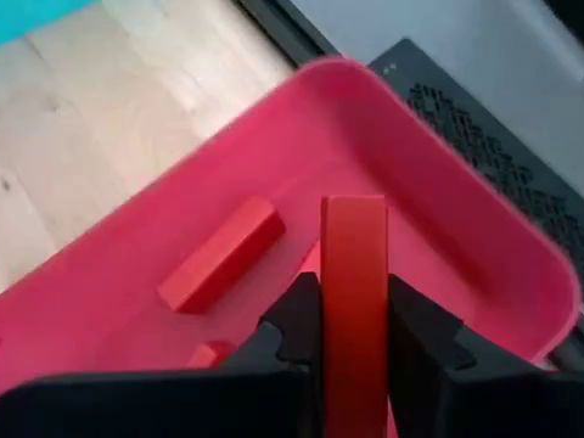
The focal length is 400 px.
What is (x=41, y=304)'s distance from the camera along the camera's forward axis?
5.91 inches

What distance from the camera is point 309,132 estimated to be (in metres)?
0.18

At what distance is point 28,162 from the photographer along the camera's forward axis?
0.752ft

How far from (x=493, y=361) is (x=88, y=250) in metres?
0.14

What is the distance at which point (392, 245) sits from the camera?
0.609 ft

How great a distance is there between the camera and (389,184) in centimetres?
18.4

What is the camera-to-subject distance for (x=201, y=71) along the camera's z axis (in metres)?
0.23

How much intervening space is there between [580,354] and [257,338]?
15.7 cm

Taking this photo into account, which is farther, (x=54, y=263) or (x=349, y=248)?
(x=54, y=263)

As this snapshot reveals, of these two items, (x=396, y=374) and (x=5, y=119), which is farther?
(x=5, y=119)

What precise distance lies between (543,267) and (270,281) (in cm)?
11.6

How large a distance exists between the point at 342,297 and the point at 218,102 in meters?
0.17

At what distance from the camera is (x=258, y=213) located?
16.8 centimetres

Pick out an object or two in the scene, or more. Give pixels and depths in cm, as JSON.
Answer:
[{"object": "red block", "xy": [354, 282], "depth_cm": 8.6}]

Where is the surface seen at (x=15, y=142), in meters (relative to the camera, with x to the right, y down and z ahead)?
(-0.158, -0.044, 0.234)

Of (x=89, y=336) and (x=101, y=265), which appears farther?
(x=89, y=336)

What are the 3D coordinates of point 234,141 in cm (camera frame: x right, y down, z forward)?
(-2.1, -2.9, 15.0)

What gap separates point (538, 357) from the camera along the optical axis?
110 mm
